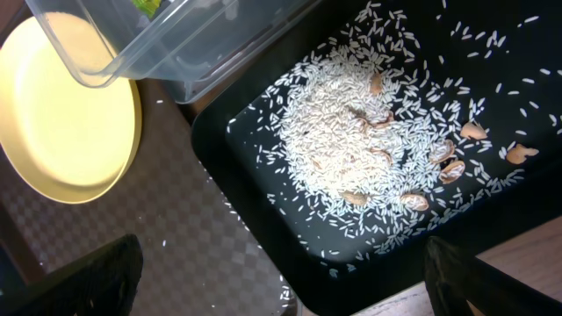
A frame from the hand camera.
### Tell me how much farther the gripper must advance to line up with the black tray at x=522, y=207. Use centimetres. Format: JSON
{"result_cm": 8.2}

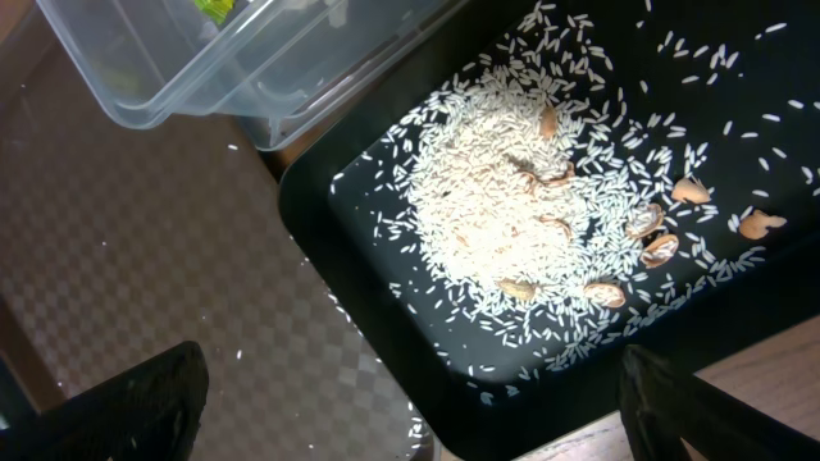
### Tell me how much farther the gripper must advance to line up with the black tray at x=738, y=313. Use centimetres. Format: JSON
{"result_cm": 8.3}

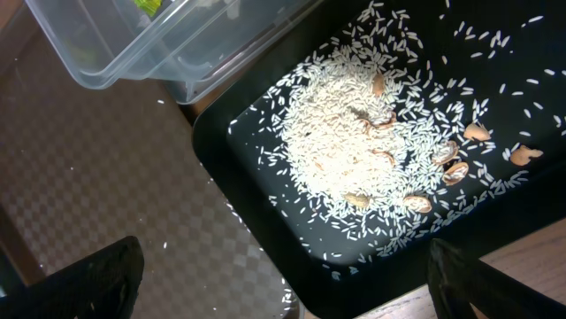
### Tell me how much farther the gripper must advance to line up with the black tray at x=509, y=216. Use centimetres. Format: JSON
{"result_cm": 8.3}

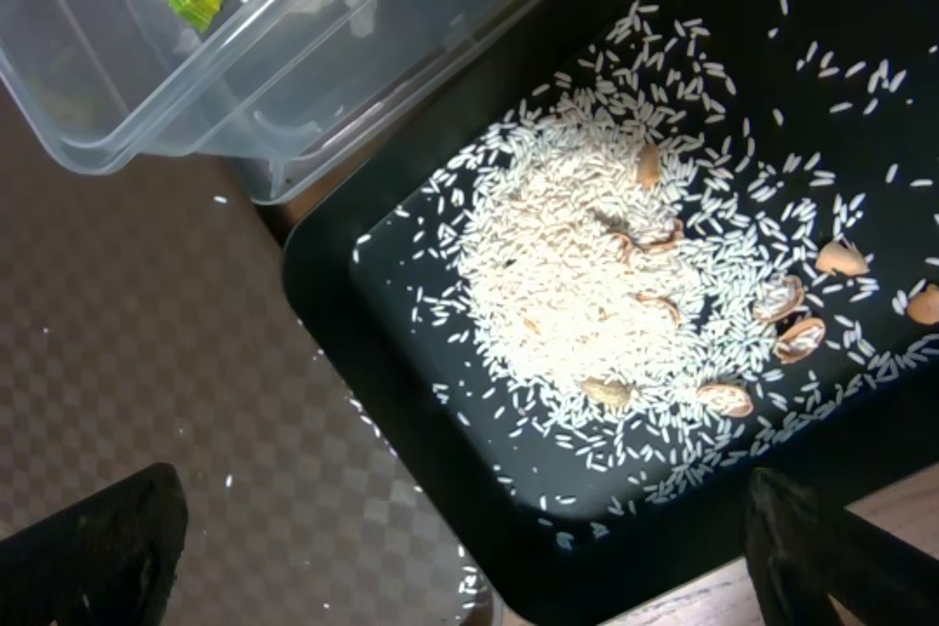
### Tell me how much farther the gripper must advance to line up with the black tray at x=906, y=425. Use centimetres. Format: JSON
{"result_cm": 8.3}

